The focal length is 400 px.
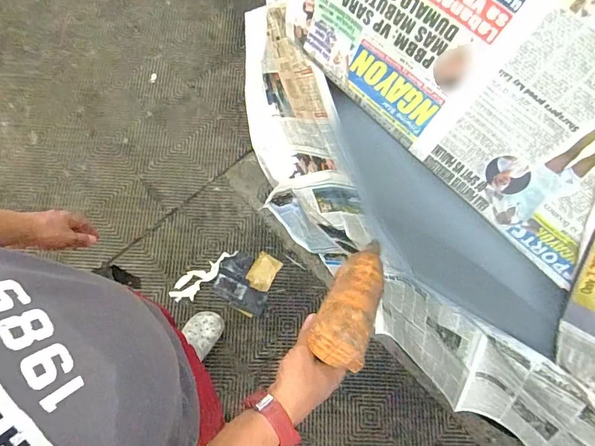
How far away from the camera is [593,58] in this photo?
0.40 m

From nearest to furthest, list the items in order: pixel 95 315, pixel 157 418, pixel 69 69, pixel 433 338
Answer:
pixel 95 315
pixel 157 418
pixel 433 338
pixel 69 69

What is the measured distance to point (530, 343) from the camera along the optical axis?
641 mm

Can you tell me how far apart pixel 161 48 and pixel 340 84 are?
56.84 inches

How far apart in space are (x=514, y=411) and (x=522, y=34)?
27.72 inches

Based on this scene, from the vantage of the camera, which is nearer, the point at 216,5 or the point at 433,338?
the point at 433,338

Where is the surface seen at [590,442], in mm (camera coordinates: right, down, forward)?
(465, 351, 645)

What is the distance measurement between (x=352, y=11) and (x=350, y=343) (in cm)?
41.1

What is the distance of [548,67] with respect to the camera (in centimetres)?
42.6

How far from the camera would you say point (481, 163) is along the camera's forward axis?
0.51 meters

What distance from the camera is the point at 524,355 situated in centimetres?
66.4

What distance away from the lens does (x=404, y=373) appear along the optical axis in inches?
54.23

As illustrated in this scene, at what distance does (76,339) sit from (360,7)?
48.5 cm

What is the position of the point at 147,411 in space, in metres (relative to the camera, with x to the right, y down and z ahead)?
(-0.142, 0.179, 0.367)

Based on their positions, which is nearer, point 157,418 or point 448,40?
point 157,418

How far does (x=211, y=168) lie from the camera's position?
1.59 meters

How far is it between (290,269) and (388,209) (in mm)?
803

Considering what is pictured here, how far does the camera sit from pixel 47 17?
5.652 feet

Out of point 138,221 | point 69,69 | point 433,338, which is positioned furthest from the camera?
point 69,69

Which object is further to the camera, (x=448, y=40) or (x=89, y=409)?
(x=448, y=40)

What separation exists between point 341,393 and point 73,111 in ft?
5.02

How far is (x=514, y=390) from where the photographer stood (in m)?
0.75

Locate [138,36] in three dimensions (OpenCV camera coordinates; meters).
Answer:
(-0.699, -0.818, 1.757)
